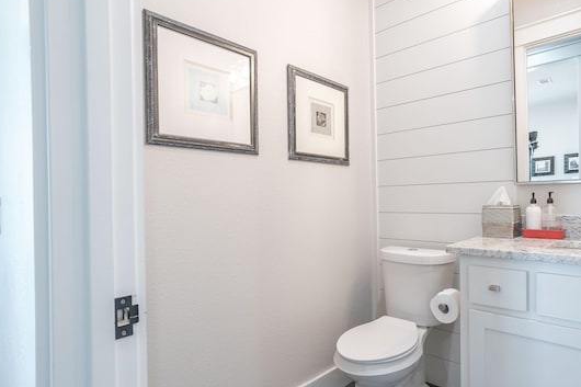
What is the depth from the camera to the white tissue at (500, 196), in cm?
169.3
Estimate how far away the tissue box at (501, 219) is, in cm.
163.1
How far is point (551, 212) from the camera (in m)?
1.595
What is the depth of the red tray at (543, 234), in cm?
156.3
